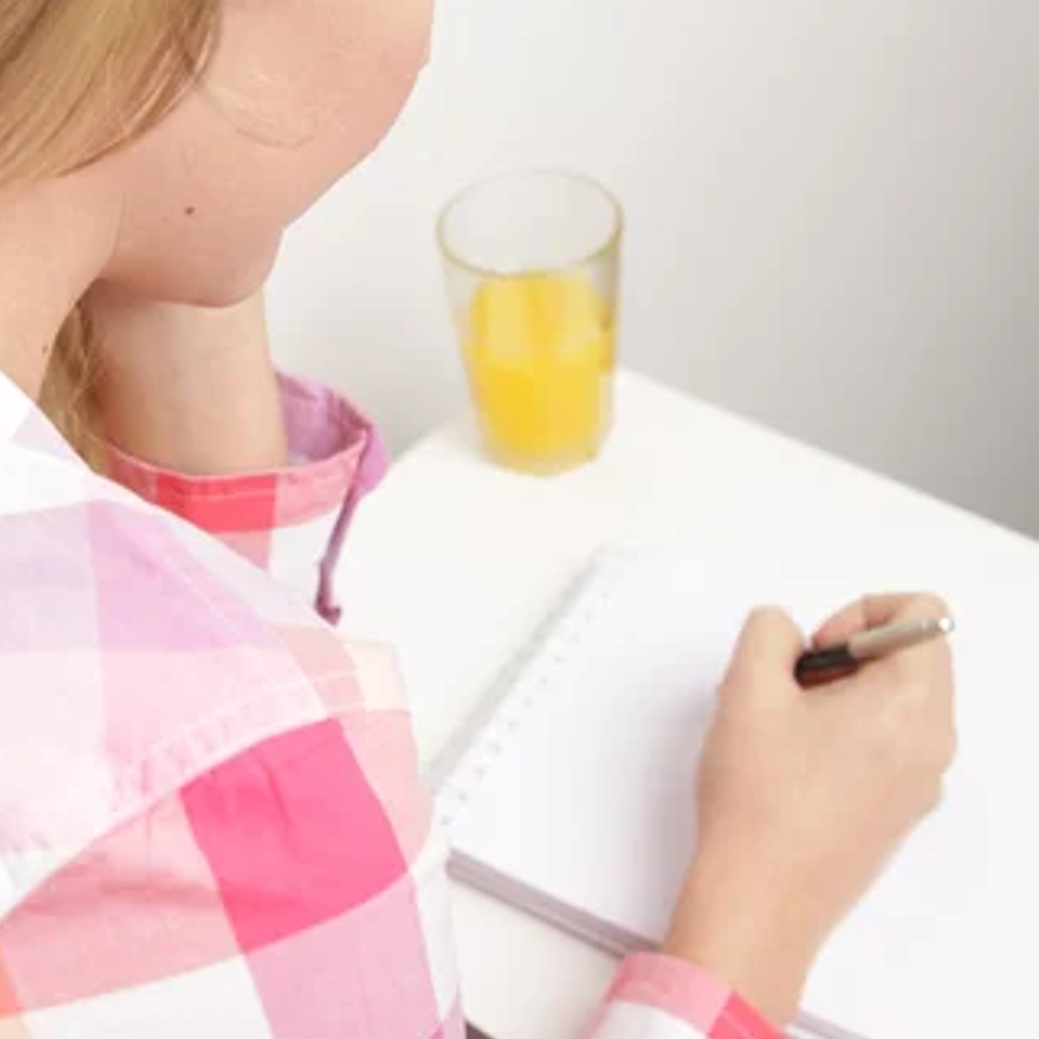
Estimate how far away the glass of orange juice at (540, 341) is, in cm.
94.2
